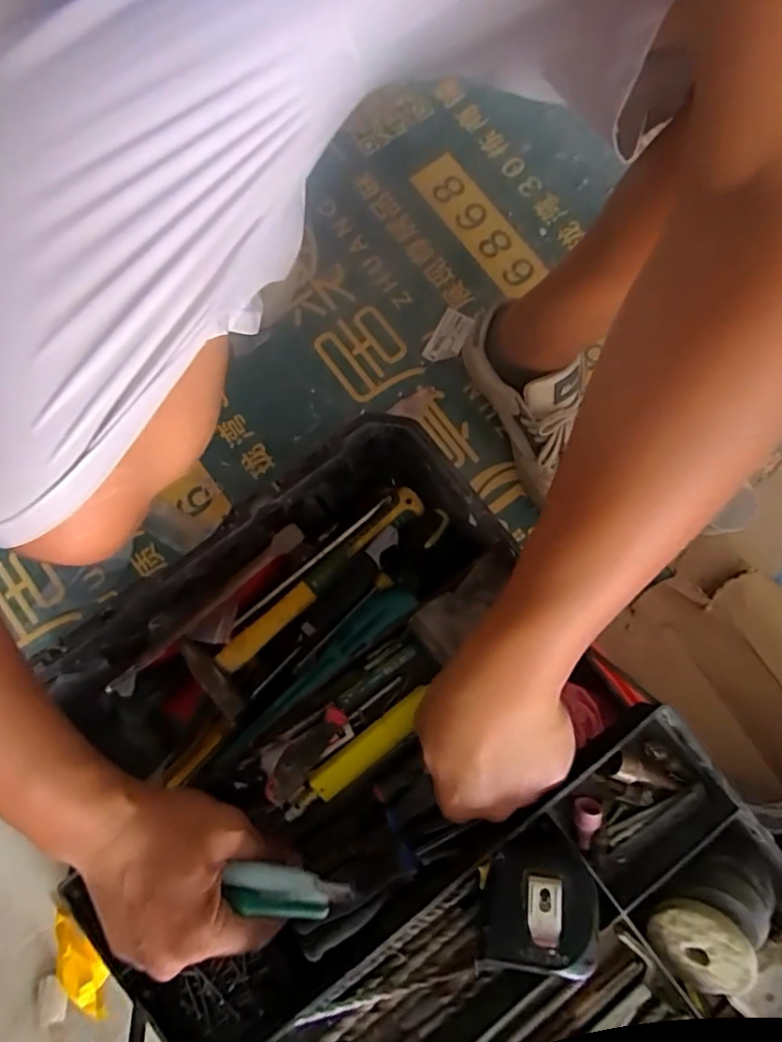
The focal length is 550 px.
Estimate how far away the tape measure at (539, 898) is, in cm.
32.6
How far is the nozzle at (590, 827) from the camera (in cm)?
35.8
